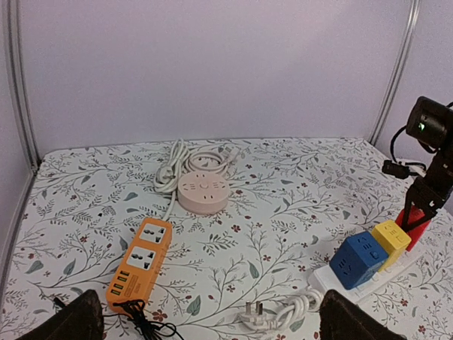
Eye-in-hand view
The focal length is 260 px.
Of the yellow cube at [388, 233] or the orange power strip, which would a left-moving sweep hit last?
Answer: the orange power strip
From the camera's view, which side of the gripper is the orange power strip not on, right or left?
Answer: right
